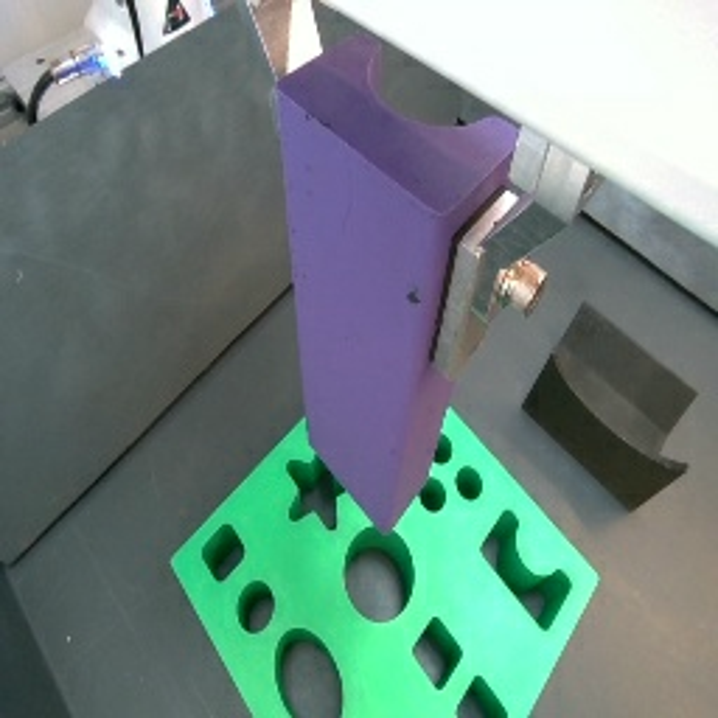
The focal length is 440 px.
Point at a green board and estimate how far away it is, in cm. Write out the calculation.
Position in the image: (267, 551)
Edge pixels: (172, 563), (587, 563)
Size in the image = 587 - 172 = 415 px
Real size: about 30.8 cm
Distance from the camera = focal length * real size / size in the image = 440 * 30.8 / 415 = 32.7 cm
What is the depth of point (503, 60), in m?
0.070
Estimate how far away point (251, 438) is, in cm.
41.5
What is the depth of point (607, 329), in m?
0.443
